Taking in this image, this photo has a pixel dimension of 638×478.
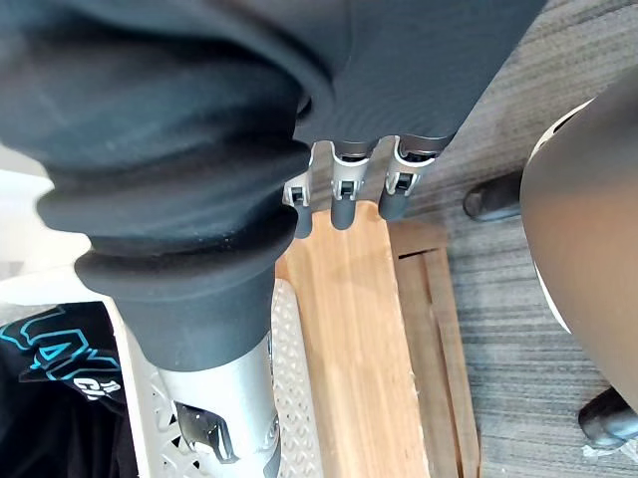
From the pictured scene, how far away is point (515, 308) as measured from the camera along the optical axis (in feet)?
1.63

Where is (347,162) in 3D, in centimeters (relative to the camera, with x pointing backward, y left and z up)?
(-14.0, -1.7, 4.0)

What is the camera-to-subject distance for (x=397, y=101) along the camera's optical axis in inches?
3.00

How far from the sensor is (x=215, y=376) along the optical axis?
0.06 m

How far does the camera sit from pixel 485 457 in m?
0.54

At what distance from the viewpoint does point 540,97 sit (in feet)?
1.58

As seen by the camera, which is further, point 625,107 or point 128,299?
point 625,107

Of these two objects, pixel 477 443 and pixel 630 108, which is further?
pixel 477 443

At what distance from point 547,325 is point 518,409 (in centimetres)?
15.6

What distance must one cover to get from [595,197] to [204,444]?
0.15 metres

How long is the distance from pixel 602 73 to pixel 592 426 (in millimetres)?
545

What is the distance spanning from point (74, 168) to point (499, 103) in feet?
2.07

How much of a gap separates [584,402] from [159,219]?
0.66m

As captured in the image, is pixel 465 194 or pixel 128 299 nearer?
pixel 128 299

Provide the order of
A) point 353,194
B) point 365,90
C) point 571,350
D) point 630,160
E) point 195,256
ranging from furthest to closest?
point 571,350 → point 353,194 → point 630,160 → point 365,90 → point 195,256

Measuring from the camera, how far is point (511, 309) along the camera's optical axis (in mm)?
499

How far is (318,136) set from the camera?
10.8 centimetres

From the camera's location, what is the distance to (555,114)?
0.47 meters

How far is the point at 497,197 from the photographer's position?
48.3 centimetres

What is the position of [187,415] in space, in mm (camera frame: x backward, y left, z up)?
(-61, 25, -34)

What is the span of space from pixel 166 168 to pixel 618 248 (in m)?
0.15

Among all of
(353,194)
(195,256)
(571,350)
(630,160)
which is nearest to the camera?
(195,256)

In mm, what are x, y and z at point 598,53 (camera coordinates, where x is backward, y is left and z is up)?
(-443, -438, 298)
